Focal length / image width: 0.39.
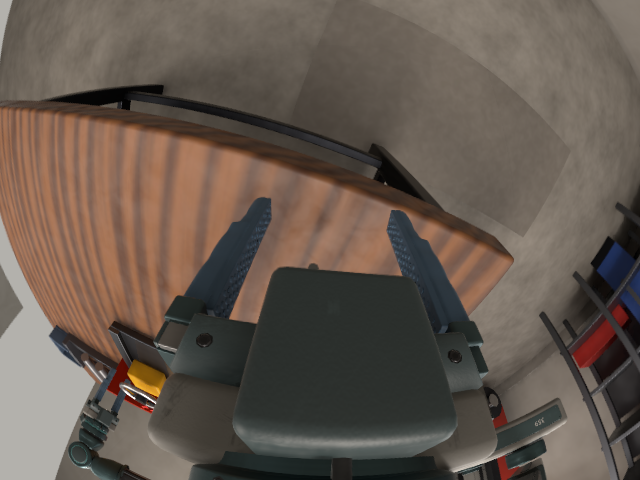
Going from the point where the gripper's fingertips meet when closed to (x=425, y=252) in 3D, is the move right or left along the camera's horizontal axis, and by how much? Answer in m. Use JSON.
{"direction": "right", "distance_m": 0.047}

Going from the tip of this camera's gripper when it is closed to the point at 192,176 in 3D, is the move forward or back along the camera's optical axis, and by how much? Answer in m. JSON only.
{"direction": "forward", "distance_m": 0.069}

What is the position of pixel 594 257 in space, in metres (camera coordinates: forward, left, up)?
(1.250, -2.506, -0.160)

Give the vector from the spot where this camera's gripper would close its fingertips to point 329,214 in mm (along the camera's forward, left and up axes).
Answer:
(89, -3, 9)

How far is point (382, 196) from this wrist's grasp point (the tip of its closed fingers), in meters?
0.105

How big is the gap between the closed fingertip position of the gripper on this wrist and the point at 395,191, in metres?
0.154

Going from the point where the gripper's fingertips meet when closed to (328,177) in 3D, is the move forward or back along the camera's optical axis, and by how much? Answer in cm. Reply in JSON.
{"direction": "forward", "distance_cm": 7.2}

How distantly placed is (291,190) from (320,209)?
0.036 metres

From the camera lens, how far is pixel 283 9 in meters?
0.695

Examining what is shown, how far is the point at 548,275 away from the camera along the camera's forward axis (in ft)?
4.483

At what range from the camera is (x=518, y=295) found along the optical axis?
1474 millimetres

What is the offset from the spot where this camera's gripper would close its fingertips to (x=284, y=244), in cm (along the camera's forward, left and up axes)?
(11.1, 4.7, -2.3)

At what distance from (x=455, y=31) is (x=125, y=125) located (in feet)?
3.989

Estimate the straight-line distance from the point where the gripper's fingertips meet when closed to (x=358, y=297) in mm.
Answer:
126

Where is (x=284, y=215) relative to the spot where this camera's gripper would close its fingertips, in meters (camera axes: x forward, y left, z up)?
(0.091, 0.045, 0.008)

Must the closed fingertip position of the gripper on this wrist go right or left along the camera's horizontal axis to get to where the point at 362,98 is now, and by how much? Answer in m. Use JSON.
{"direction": "right", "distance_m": 0.167}

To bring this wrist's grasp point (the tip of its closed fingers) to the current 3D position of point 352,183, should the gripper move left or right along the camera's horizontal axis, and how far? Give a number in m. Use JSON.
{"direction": "right", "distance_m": 0.026}

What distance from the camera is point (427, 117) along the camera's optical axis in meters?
0.910

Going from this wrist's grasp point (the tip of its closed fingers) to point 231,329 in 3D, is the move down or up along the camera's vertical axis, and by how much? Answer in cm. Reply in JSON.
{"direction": "down", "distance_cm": 4.1}

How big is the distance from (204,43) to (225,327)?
122.7cm
